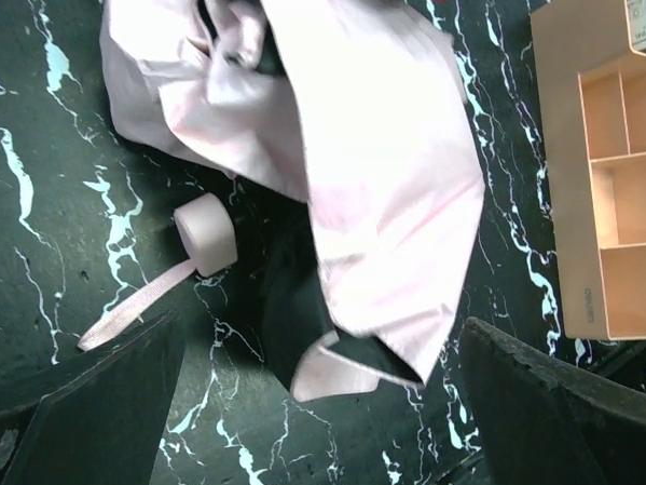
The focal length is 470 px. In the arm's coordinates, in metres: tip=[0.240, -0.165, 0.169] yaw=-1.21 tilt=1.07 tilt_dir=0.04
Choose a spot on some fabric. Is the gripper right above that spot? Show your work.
Fabric: pixel (331, 121)
Spot straight below the gripper: (194, 317)
Offset right in the picture: about 0.023 m
Offset up in the picture: about 0.081 m
Picture right, in the arm's axes = (cos(yaw), sin(yaw)) = (cos(-1.21), sin(-1.21)) = (0.353, -0.936)
Picture up, in the arm's axes = (-sin(yaw), cos(yaw)) = (0.936, 0.353)
Move = offset right * picture right + offset up * picture up = 0.023 * (0.353, -0.936) + 0.081 * (0.936, 0.353) = (0.084, 0.007) m
Goal = tip + move = (0.240, -0.165) + (0.084, 0.007) = (0.324, -0.158) m
Length of the move = sqrt(0.084^2 + 0.007^2) = 0.084 m
Lined up (within 0.02 m)? 0.084 >= 0.02, so no
